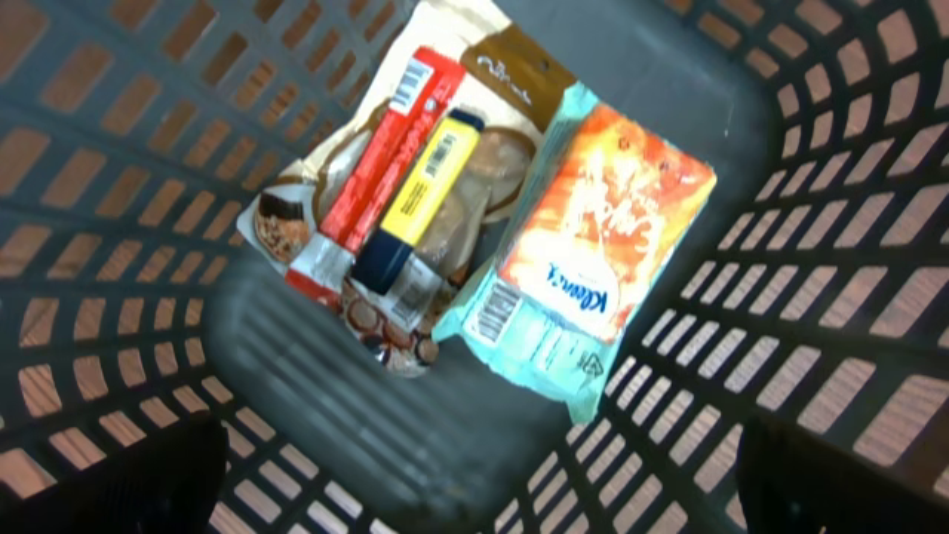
**The packet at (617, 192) and the basket at (169, 97): which one is closer to the gripper's fingertips? Return JSON.**
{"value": "packet"}

**is the barcode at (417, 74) to the right of the robot's gripper? Return JSON.**
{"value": false}

**The packet is the goal; which way does the barcode move relative to the camera: farther or closer? Return JSON.**
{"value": "closer"}

**In image coordinates, must the packet move up or down to reach the barcode? Return JSON.**
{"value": "up"}

